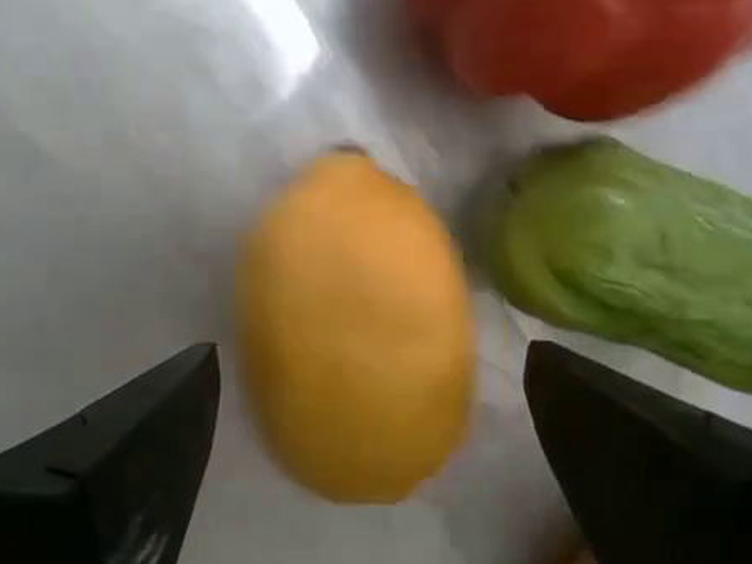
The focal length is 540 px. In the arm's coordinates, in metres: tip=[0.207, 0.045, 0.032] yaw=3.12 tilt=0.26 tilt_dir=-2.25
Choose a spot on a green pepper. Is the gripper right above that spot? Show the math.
Green pepper: at (667, 289)
Spot straight below the gripper: (374, 369)
Gap right in the picture ≈ 0.067 m
Gap up in the picture ≈ 0.013 m
Picture right, in the arm's axes = (cos(yaw), sin(yaw)) = (cos(3.12), sin(3.12)) = (-1.000, 0.022)
Picture up, in the arm's axes = (-sin(yaw), cos(yaw)) = (-0.022, -1.000)
Move = gap right · picture right + gap up · picture up = 0.067 · (-1.000, 0.022) + 0.013 · (-0.022, -1.000) = (-0.067, -0.012) m
Goal = tip + move = (0.207, 0.045) + (-0.067, -0.012) = (0.140, 0.033) m
Distance to move = √((-0.067)² + (-0.012)²) = 0.068 m
Lined up (within 0.02 m)? 0.068 ≥ 0.02, so no
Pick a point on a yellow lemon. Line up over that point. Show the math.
Yellow lemon: at (355, 348)
Spot straight below the gripper: (374, 369)
Gap right in the picture ≈ -0.005 m
Gap up in the picture ≈ 0.006 m
Picture right, in the arm's axes = (cos(yaw), sin(yaw)) = (cos(3.12), sin(3.12)) = (-1.000, 0.022)
Picture up, in the arm's axes = (-sin(yaw), cos(yaw)) = (-0.022, -1.000)
Move = gap right · picture right + gap up · picture up = -0.005 · (-1.000, 0.022) + 0.006 · (-0.022, -1.000) = (0.005, -0.006) m
Goal = tip + move = (0.207, 0.045) + (0.005, -0.006) = (0.212, 0.039) m
Distance to move = √(0.005² + (-0.006)²) = 0.008 m
Lined up before moving (within 0.02 m)? 0.008 < 0.02, so yes
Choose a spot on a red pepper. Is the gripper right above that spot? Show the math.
Red pepper: at (603, 31)
Spot straight below the gripper: (374, 369)
Gap right in the picture ≈ 0.040 m
Gap up in the picture ≈ 0.064 m
Picture right, in the arm's axes = (cos(yaw), sin(yaw)) = (cos(3.12), sin(3.12)) = (-1.000, 0.022)
Picture up, in the arm's axes = (-sin(yaw), cos(yaw)) = (-0.022, -1.000)
Move = gap right · picture right + gap up · picture up = 0.040 · (-1.000, 0.022) + 0.064 · (-0.022, -1.000) = (-0.041, -0.063) m
Goal = tip + move = (0.207, 0.045) + (-0.041, -0.063) = (0.166, -0.018) m
Distance to move = √((-0.041)² + (-0.063)²) = 0.075 m
Lined up (within 0.02 m)? 0.075 ≥ 0.02, so no
